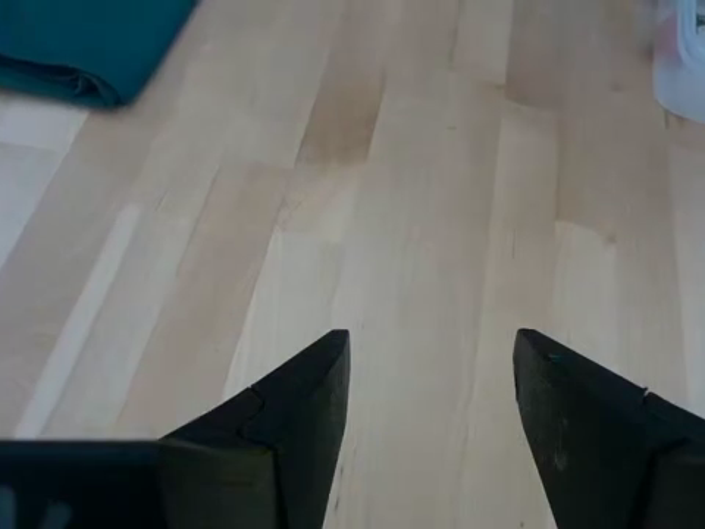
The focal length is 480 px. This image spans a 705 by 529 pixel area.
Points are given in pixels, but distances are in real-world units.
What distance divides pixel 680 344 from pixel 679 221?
0.099 metres

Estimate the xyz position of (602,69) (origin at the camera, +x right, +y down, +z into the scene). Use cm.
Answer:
(21.7, -16.9, 39.4)

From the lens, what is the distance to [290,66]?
367mm

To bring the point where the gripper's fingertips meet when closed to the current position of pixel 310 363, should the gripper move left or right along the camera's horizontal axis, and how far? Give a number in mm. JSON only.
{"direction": "left", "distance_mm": 27}

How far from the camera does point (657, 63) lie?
1.265ft

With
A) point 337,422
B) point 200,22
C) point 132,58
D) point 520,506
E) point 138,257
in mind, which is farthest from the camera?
point 200,22

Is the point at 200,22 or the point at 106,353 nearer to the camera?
the point at 106,353

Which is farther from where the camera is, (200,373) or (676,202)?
(676,202)

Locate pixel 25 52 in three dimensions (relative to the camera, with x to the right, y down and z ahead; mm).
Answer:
(-210, -137, 325)

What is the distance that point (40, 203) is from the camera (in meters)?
0.304

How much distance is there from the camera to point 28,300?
28.0 cm

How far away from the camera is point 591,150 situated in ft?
1.171

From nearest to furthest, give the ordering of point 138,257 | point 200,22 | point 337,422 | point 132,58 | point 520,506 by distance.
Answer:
1. point 337,422
2. point 520,506
3. point 138,257
4. point 132,58
5. point 200,22

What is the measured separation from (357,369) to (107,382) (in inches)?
5.30

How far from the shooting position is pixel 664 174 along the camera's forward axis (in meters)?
0.353

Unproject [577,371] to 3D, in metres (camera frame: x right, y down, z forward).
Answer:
(0.039, 0.018, 0.079)

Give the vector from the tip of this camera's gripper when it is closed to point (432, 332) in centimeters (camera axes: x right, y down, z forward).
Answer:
(3.0, 2.2, 18.1)

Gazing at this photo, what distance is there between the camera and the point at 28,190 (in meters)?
0.307

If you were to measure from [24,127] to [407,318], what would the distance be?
0.909 ft

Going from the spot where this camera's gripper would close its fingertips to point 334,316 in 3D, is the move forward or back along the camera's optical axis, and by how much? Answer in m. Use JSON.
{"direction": "forward", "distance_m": 0.181}

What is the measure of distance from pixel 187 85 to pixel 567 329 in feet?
1.025

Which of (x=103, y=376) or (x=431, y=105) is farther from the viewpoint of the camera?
(x=431, y=105)

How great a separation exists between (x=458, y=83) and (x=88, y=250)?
28.8 cm

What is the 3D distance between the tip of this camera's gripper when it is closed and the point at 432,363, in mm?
180

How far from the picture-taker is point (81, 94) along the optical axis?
1.087 ft

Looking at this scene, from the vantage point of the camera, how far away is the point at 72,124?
0.329 m
